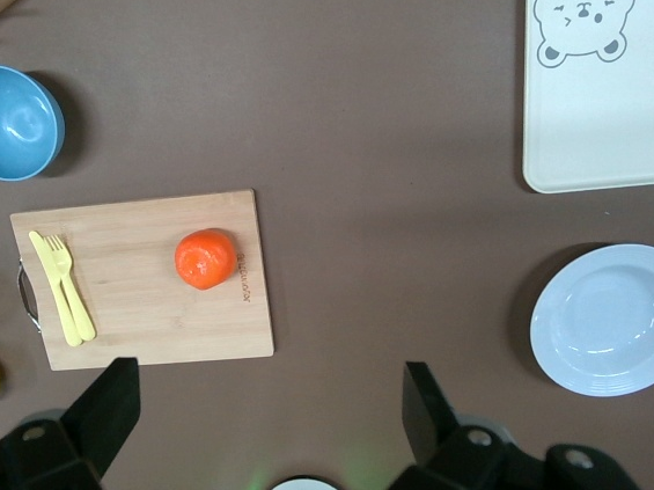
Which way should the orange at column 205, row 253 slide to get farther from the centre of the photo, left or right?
Left
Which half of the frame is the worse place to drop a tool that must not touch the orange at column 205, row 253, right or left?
Left
